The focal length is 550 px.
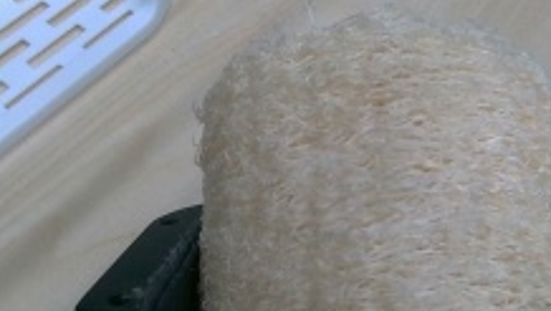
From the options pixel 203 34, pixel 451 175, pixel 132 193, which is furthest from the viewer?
pixel 203 34

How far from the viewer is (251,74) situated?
0.069 metres

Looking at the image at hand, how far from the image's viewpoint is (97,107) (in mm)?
188

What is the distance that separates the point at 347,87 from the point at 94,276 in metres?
0.117

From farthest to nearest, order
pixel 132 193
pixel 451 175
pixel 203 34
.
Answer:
pixel 203 34, pixel 132 193, pixel 451 175

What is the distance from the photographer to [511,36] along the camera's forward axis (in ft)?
0.648

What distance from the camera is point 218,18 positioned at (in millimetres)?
207

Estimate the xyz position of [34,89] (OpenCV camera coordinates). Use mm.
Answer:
(-76, -20, 187)

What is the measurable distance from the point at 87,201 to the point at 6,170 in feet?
0.092

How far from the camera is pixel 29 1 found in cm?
21.3

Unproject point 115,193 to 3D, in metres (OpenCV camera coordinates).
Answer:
(-0.047, 0.012, 0.171)

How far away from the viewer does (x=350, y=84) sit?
0.208 ft

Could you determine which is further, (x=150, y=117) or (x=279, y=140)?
(x=150, y=117)

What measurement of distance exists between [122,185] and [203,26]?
0.222ft

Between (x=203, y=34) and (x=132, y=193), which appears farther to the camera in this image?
(x=203, y=34)

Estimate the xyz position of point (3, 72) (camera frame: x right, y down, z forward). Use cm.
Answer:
(-8.8, -2.7, 19.6)

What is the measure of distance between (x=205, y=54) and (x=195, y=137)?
3.5 cm

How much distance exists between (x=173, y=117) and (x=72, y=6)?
0.062 metres

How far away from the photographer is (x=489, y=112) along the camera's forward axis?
62 millimetres

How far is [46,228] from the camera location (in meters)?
0.166

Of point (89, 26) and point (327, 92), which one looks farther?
point (89, 26)

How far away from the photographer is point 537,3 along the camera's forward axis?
206mm

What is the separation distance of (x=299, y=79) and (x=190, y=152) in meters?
0.115
